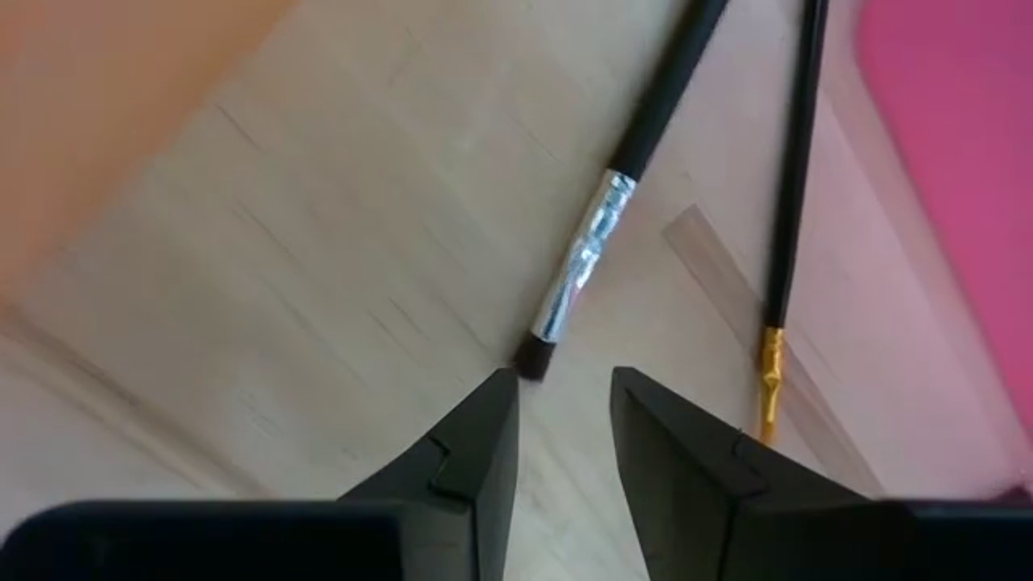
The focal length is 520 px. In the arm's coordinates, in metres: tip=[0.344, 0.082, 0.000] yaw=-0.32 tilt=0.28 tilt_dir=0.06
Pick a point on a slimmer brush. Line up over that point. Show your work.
Slimmer brush: pixel (791, 194)
Going straight down, the gripper lands at: (545, 359)
Offset right in the picture ≈ 0.066 m
Offset up in the picture ≈ 0.038 m
Picture right, in the arm's axes = (cos(yaw), sin(yaw)) = (cos(-0.32), sin(-0.32)) = (0.949, -0.315)
Picture up, in the arm's axes = (-sin(yaw), cos(yaw)) = (0.315, 0.949)
Move = offset right × picture right + offset up × picture up = 0.066 × (0.949, -0.315) + 0.038 × (0.315, 0.949) = (0.075, 0.015) m
New position = tip + move = (0.344, 0.082) + (0.075, 0.015) = (0.419, 0.097) m
Distance to move = √(0.075² + 0.015²) = 0.076 m
Lined up to begin with (within 0.02 m)? 0.076 ≥ 0.02, so no
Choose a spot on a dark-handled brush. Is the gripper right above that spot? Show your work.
Dark-handled brush: pixel (630, 168)
Going straight down, the gripper lands at: (545, 359)
Offset right in the picture ≈ 0.019 m
Offset up in the picture ≈ 0.044 m
Picture right, in the arm's axes = (cos(yaw), sin(yaw)) = (cos(-0.32), sin(-0.32)) = (0.949, -0.315)
Picture up, in the arm's axes = (-sin(yaw), cos(yaw)) = (0.315, 0.949)
Move = offset right × picture right + offset up × picture up = 0.019 × (0.949, -0.315) + 0.044 × (0.315, 0.949) = (0.032, 0.036) m
New position = tip + move = (0.344, 0.082) + (0.032, 0.036) = (0.376, 0.118) m
Distance to move = √(0.032² + 0.036²) = 0.048 m
Lined up (within 0.02 m)? 0.048 ≥ 0.02, so no
